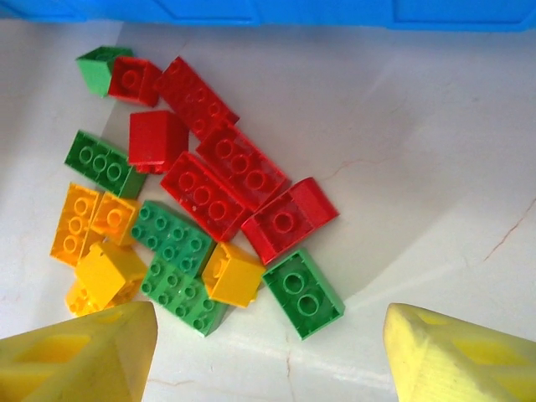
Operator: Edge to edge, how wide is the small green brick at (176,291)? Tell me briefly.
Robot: That'd be about 2.9 cm.
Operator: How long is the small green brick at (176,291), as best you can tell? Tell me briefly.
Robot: I'd put the small green brick at (176,291) at 6.3 cm.
